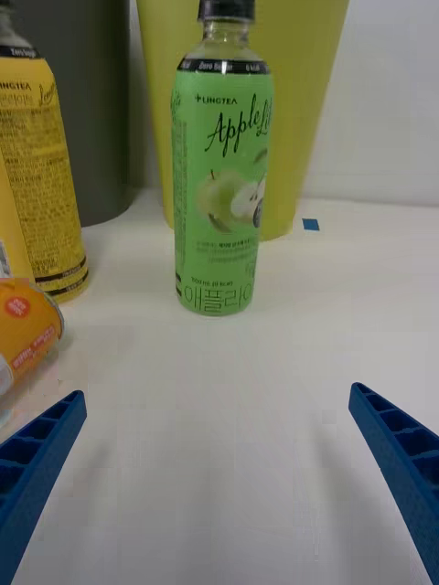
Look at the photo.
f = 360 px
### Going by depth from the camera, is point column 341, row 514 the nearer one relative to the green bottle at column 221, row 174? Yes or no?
yes

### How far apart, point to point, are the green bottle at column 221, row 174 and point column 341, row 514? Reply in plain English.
Straight line: 18.7 centimetres.

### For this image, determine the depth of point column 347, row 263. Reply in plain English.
36.3 centimetres.

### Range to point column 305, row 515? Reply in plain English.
That's 15.8 centimetres.

